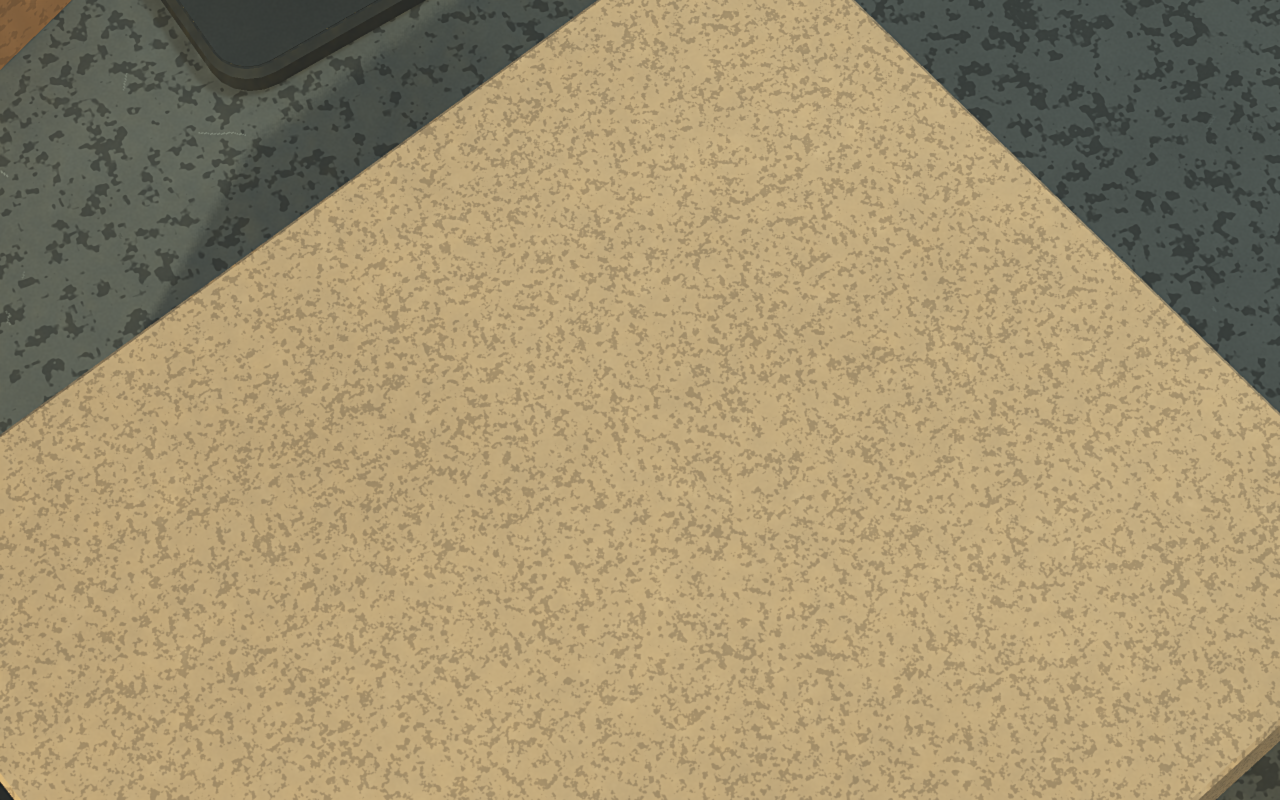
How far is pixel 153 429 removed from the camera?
0.420 metres

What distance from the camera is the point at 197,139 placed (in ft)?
1.715

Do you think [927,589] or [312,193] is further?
[312,193]

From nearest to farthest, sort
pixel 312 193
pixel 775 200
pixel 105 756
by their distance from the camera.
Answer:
1. pixel 105 756
2. pixel 775 200
3. pixel 312 193

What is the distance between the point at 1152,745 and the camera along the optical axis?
1.314 ft

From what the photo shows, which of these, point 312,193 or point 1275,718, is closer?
point 1275,718

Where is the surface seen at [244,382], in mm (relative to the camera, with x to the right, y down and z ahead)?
(-67, -3, 423)

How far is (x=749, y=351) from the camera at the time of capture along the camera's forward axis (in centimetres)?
42.7

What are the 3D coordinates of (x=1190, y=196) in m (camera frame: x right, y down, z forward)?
(0.115, -0.042, 0.520)

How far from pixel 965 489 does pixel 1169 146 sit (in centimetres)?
13.9

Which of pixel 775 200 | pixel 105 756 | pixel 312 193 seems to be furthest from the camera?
pixel 312 193

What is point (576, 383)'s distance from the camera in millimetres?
424

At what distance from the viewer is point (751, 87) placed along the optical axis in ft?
1.465

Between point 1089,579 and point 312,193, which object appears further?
point 312,193

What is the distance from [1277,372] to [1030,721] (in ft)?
0.443

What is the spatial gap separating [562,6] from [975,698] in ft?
0.660

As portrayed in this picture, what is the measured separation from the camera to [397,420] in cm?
42.1

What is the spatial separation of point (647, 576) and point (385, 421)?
0.052 m

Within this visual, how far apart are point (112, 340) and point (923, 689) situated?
192mm

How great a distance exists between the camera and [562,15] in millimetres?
535

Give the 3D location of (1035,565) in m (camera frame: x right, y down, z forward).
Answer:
(0.065, 0.027, 0.412)

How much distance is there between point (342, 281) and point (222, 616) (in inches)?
2.48

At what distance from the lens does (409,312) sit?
429 millimetres
